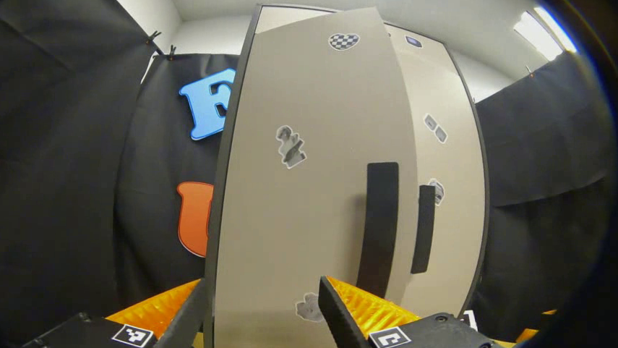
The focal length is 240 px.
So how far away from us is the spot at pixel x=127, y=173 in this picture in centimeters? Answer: 71.8 centimetres.
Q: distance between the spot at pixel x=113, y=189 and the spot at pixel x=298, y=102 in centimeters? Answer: 79.5 centimetres.
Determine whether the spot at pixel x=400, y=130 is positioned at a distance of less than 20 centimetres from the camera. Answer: No.
